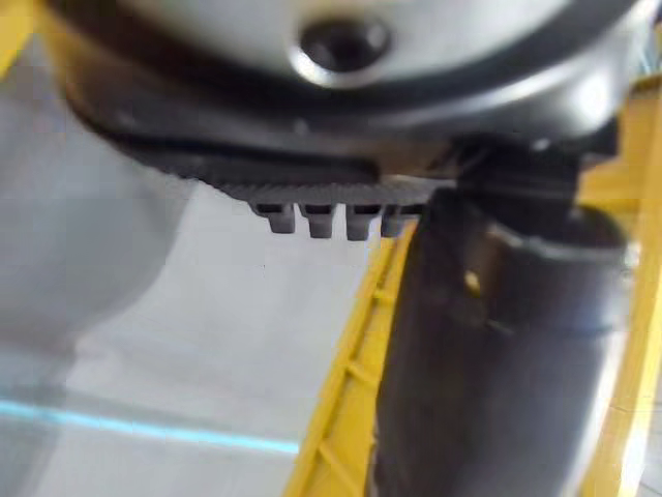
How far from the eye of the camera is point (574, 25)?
0.037 metres

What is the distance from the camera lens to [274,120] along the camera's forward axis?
48 millimetres

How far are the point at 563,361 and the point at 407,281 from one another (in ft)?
0.090

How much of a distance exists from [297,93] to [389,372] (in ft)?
0.178

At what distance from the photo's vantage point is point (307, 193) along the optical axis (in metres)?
0.069

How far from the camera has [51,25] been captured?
1.59 inches

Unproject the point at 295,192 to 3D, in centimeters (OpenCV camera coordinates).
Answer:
(-1.1, -1.6, 6.8)

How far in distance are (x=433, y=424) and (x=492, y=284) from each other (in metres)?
0.027

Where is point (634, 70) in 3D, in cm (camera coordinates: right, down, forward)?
(4.1, -2.7, 4.3)

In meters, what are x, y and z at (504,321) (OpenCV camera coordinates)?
(0.024, 0.009, 0.047)

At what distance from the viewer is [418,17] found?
1.65 inches

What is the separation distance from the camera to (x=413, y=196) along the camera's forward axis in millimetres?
66

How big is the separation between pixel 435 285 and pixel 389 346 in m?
0.019

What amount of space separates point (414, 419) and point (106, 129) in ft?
0.244

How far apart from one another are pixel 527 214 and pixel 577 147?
0.014m

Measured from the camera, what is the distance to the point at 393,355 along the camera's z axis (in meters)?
0.063

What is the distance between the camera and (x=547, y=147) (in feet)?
0.157

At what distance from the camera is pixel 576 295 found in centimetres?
4.3
